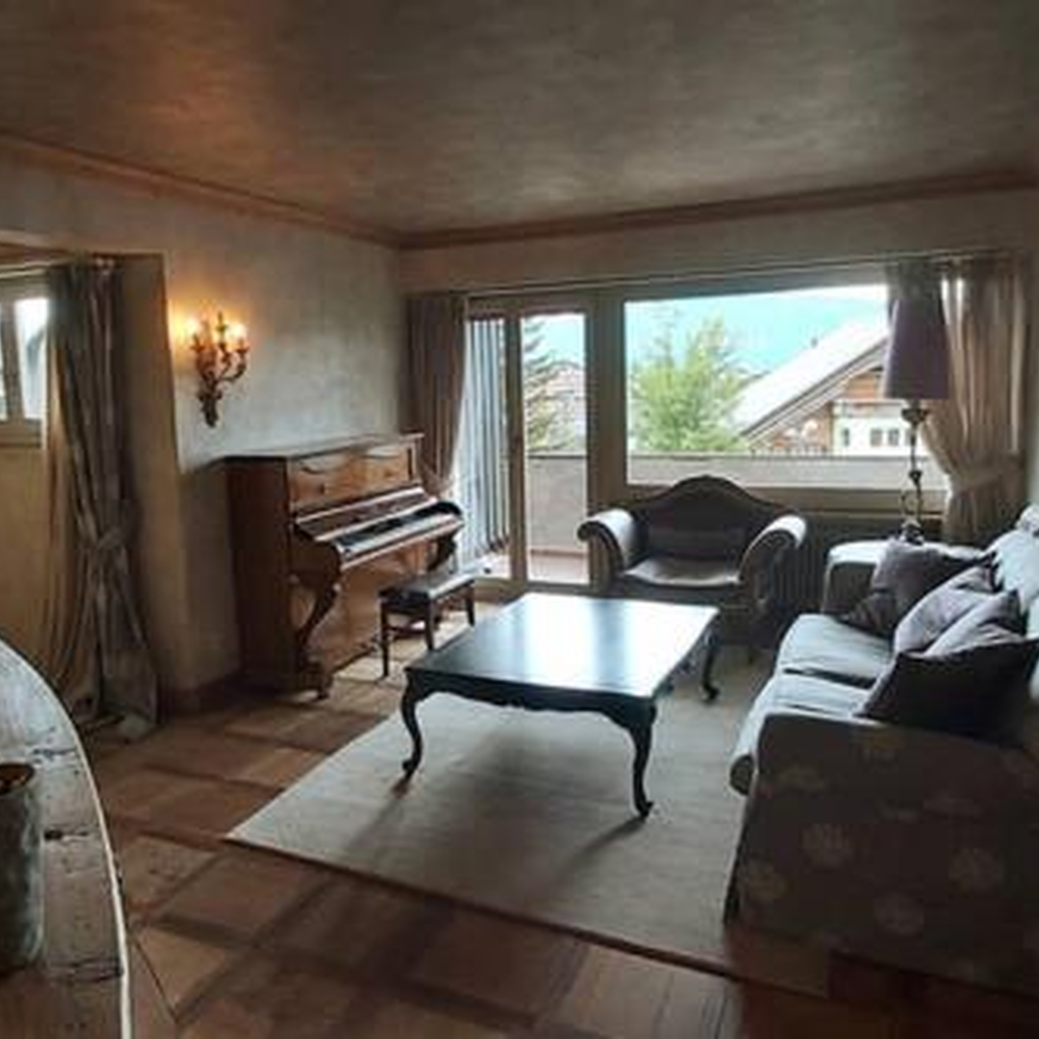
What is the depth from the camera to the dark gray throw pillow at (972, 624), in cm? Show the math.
Edges: (925, 651), (1020, 624)
Actual span across the view ≈ 30.8 cm
Span in the image = √((1020 - 925)² + (651 - 624)²) = 99 px
Focal length ≈ 950 px
Distance = focal length · actual span / span in the image = 950 · 30.8 / 99 = 295.6 cm
